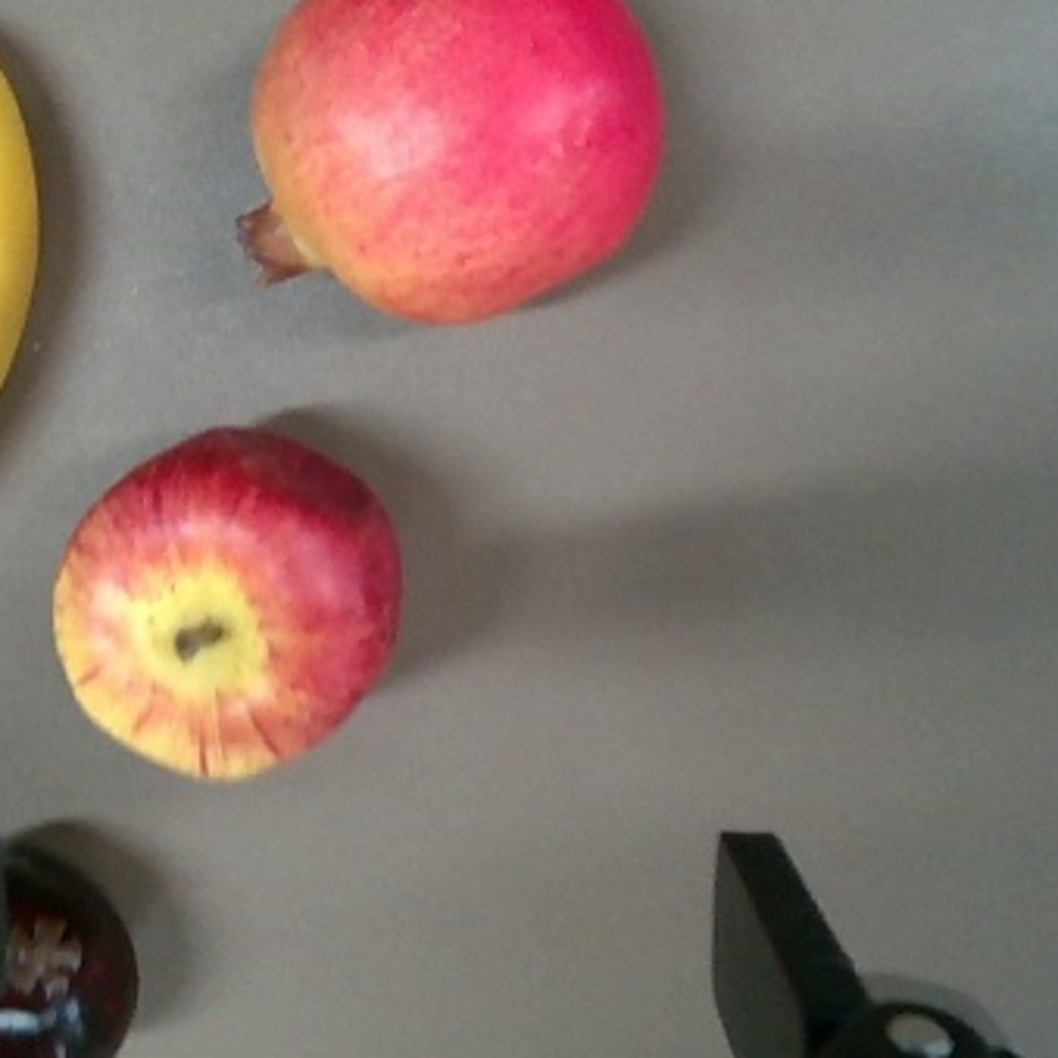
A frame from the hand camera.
### After a horizontal flip of the picture, which one should I tell a viewer is the leftmost, the pinkish-red round fruit at (457, 101) or the apple at (226, 600)?
The pinkish-red round fruit.

### Which way would a fan aimed from the apple at (226, 600) at the pinkish-red round fruit at (457, 101) push the air, right or left as seen by the camera?
Right.

